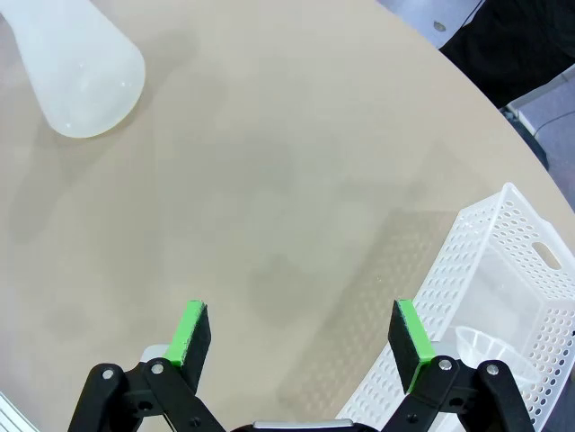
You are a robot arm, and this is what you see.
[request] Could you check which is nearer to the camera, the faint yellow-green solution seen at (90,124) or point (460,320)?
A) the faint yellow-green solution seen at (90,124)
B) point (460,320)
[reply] A
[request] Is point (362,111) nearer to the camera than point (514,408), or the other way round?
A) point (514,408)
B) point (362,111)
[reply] A
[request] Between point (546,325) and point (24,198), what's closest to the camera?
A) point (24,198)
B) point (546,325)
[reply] A
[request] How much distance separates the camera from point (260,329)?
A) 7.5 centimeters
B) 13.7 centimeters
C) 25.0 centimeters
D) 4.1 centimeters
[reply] C
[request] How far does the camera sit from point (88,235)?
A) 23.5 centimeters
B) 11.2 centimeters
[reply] A
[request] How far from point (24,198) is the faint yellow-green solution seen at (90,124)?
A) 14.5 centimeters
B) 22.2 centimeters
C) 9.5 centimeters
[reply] C
